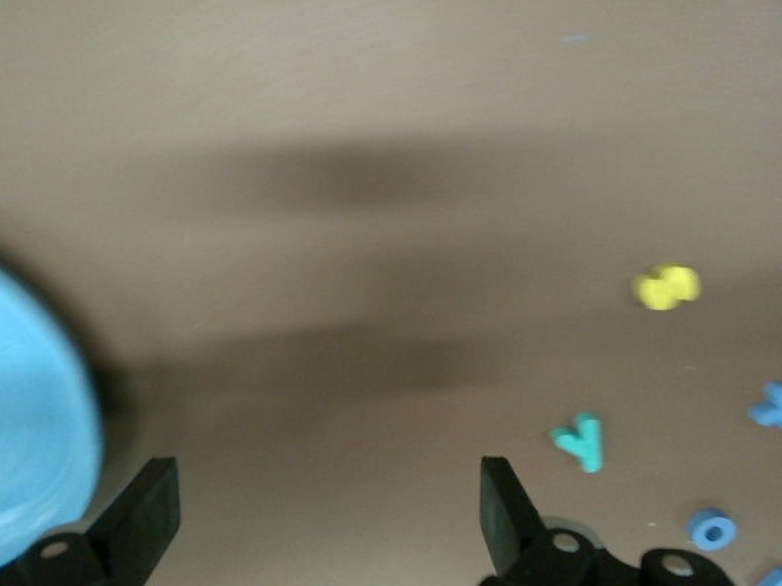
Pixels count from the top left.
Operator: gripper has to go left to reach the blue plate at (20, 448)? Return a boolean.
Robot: True
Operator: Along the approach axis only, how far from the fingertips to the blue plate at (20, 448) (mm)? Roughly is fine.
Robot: 86 millimetres
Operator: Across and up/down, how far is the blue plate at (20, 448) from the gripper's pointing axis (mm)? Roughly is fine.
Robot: Left: 161 millimetres, down: 32 millimetres
